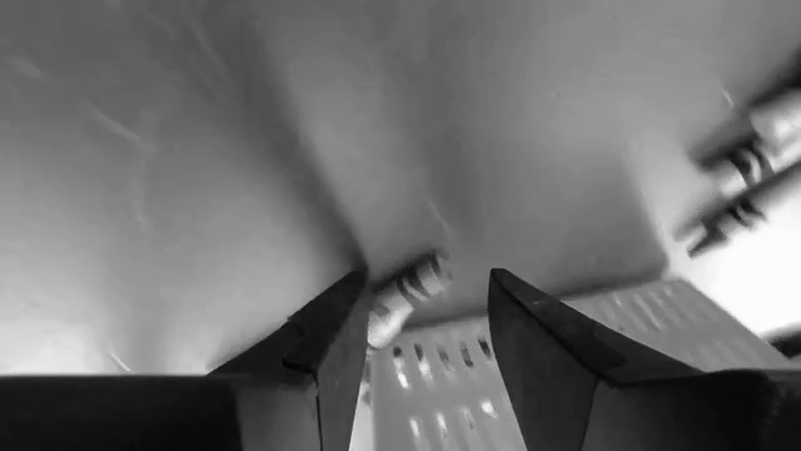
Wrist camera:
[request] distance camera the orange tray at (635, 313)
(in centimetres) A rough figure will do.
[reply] 14
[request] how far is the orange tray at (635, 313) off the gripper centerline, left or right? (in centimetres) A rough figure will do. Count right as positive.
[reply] +7
